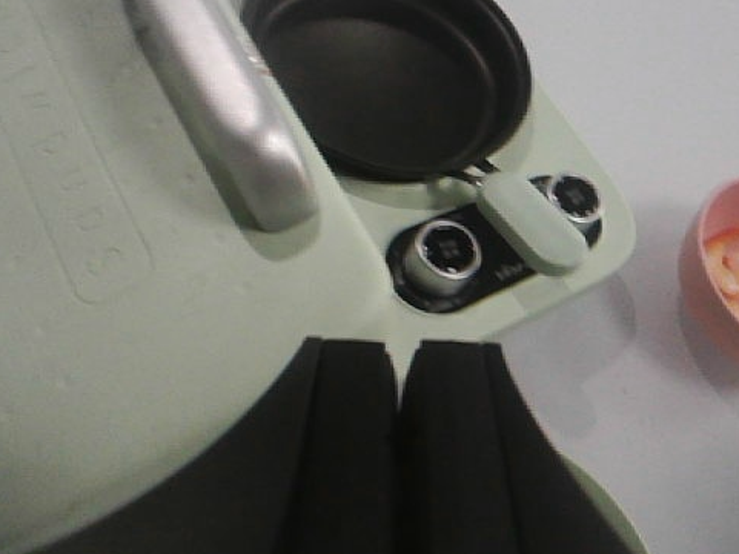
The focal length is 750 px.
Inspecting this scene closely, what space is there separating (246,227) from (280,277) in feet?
0.076

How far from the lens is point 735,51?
618 millimetres

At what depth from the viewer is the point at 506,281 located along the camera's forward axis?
0.380 meters

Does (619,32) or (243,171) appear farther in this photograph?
(619,32)

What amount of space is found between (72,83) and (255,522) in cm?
26.7

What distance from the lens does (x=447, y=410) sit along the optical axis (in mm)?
95

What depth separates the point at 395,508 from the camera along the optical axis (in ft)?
0.270

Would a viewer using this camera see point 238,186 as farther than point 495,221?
No

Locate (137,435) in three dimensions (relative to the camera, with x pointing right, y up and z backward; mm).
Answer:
(-76, -51, -256)

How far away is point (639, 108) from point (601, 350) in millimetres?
214

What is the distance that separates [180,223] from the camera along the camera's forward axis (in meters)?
0.280

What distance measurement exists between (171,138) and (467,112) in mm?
191

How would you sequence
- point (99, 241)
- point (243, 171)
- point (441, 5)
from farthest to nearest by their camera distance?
point (441, 5)
point (99, 241)
point (243, 171)

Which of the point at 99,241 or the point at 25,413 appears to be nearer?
the point at 25,413

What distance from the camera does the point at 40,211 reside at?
0.279m

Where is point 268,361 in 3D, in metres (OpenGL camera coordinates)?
(-0.035, -0.029, -0.266)

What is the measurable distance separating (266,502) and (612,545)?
0.111 ft

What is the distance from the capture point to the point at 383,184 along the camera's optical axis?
390mm

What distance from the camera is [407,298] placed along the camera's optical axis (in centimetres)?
36.1

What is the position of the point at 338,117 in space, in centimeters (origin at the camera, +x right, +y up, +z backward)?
(-1.7, 8.7, -40.7)

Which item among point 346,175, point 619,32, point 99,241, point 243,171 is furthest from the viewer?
point 619,32

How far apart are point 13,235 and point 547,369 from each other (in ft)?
0.938

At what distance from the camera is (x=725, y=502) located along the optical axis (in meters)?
0.421
